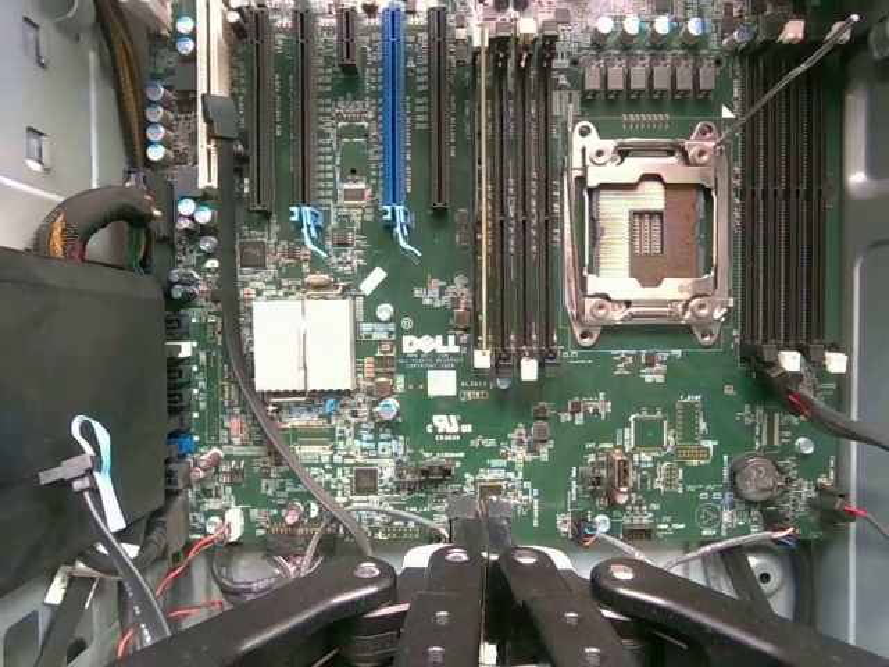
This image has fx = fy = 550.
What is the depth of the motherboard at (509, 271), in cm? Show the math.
Real size ≈ 30.8 cm
Opposite edges: (170, 274), (837, 270)
Apparent size = √((837 - 170)² + (274 - 270)²) = 667 px
Depth = focal length · real size / apparent size = 550 · 30.8 / 667 = 25.4 cm
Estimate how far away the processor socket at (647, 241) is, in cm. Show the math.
Real size ≈ 8.5 cm
Opposite edges: (647, 139), (647, 324)
Apparent size = 324 - 139 = 185 px
Depth = focal length · real size / apparent size = 550 · 8.5 / 185 = 25.3 cm
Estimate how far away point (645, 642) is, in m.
0.10
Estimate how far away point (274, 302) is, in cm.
25.1
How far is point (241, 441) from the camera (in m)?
0.26
